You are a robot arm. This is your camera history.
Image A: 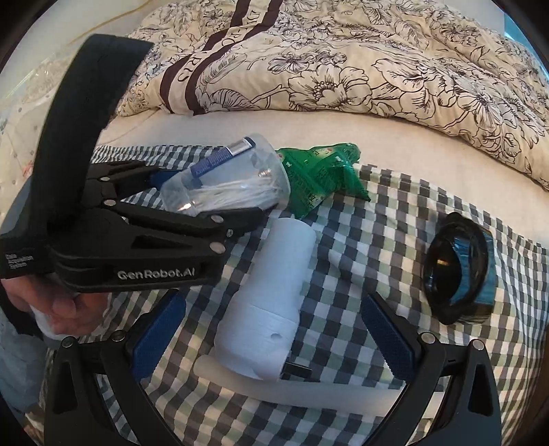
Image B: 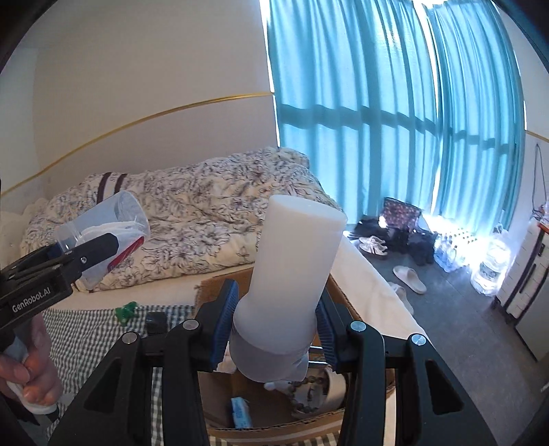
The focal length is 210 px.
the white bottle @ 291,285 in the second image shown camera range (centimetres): 9
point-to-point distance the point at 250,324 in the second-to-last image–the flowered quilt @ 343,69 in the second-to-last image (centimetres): 28
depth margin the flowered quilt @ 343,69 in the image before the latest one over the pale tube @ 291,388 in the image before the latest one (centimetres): 10
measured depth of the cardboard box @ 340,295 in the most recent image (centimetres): 29
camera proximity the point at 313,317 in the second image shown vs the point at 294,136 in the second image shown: point at 313,317 in the second image shown
